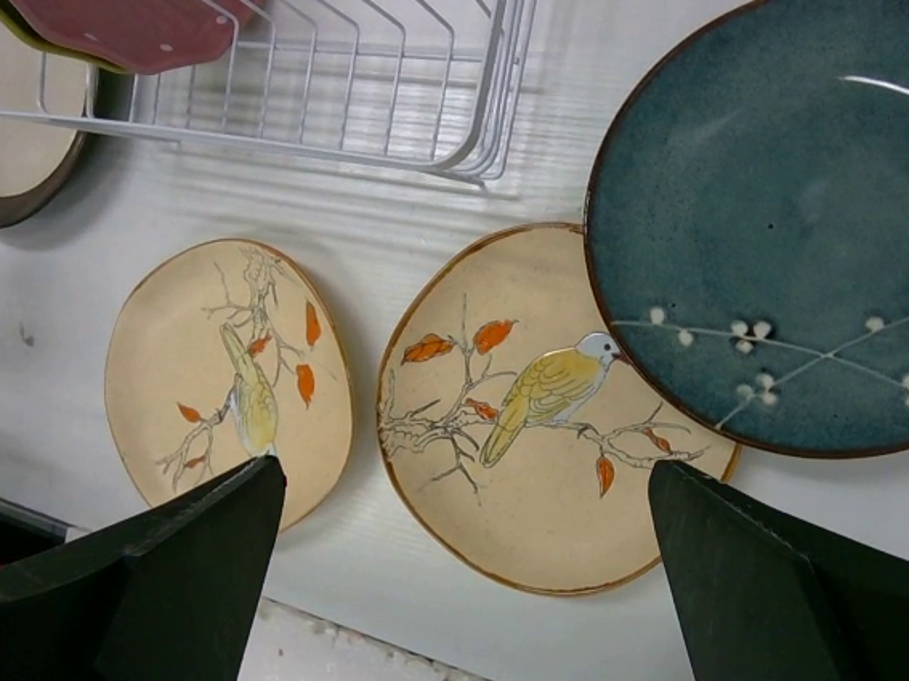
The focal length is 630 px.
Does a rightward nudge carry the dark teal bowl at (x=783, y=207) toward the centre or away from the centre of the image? away from the centre
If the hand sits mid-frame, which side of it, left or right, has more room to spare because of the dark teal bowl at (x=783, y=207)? left
